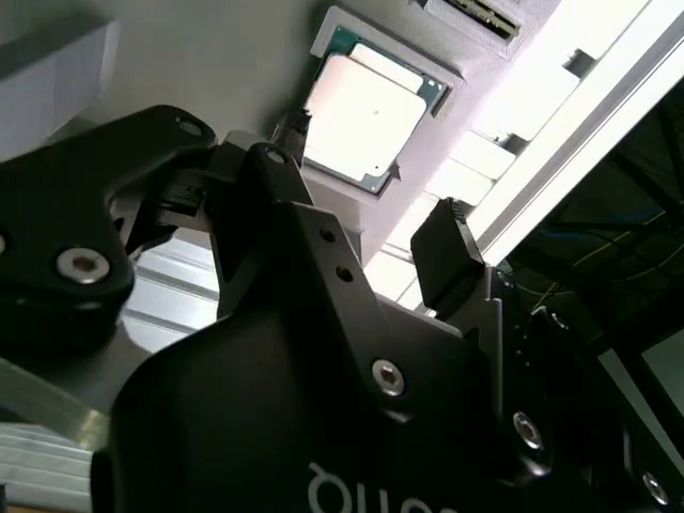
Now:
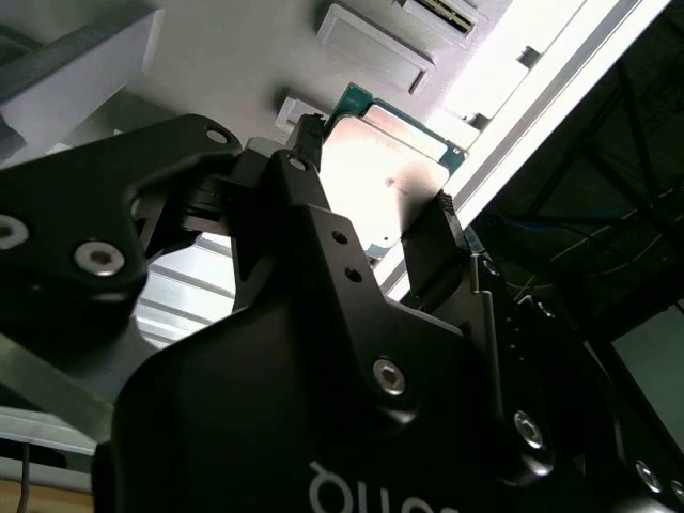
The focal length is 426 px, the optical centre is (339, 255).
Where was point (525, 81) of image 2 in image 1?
[574, 95]
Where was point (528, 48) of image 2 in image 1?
[578, 52]
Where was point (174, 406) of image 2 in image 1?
on the gripper
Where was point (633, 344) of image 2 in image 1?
[663, 356]
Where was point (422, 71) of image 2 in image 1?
[448, 87]
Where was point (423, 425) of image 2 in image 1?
on the gripper
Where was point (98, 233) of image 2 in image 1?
on the gripper
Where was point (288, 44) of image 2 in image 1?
[277, 57]
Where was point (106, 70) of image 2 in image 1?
[31, 102]
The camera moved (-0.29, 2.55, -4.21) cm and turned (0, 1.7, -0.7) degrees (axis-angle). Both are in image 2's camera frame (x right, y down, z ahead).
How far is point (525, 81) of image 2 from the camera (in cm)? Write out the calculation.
Match in image 1: (574, 95)
Lens distortion: small
Corrected for the turn = (574, 95) rotated by (0, -1.7, 0.7) degrees = (560, 100)
Disparity in x = 560 − 525 = 35 px
Pixels from centre = 560 − 339 = 221 px
Depth = (focal length × move right − pixels from centre × move ahead) / disparity = (426 × (-0.29) − 221 × (-4.21)) / 35 = (-123.54 − (-930.41)) / 35 = 806.87 / 35 = 23.1 cm
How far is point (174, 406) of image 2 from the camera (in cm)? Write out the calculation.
Match in image 1: it moves with the camera, so can't triangulate
Depth by eye ≈ 5.7 cm
